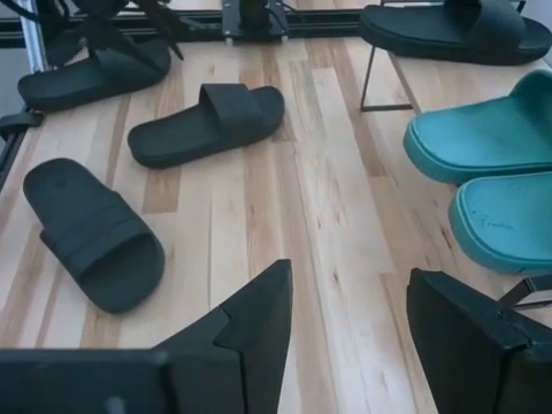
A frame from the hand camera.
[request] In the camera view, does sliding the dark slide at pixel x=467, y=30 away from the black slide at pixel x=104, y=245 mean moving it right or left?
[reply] Right.
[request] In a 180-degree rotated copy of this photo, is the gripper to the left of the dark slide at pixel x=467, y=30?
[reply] No.
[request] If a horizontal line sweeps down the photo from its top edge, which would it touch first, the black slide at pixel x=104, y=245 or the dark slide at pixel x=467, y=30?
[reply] The dark slide.
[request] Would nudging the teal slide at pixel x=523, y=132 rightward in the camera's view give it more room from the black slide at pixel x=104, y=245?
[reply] Yes.
